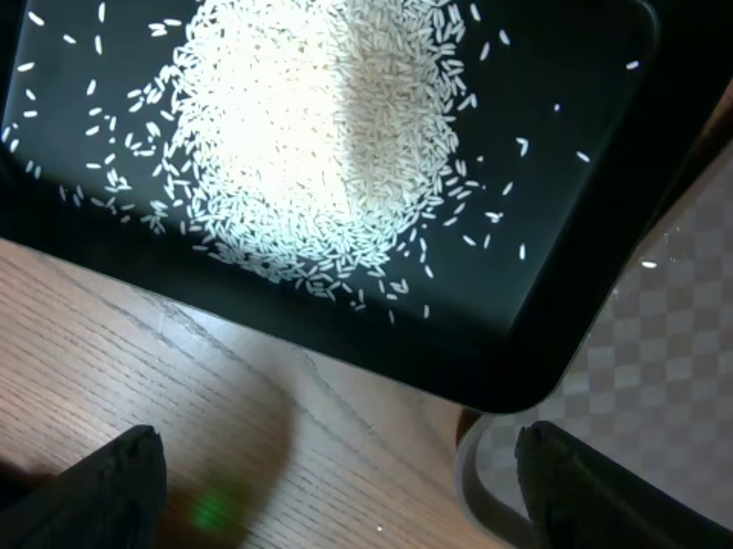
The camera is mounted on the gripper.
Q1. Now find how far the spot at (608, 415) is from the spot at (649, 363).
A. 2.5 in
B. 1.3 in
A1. B

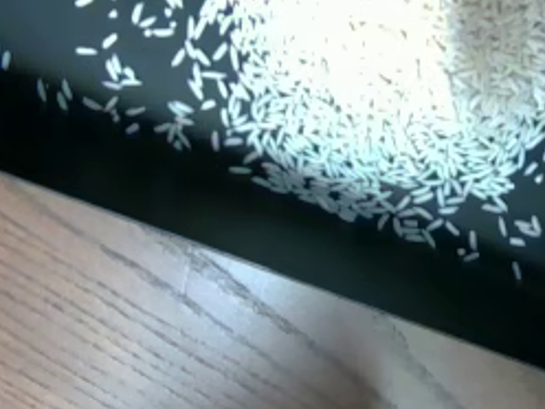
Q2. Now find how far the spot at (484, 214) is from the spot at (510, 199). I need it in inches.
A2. 0.4 in.

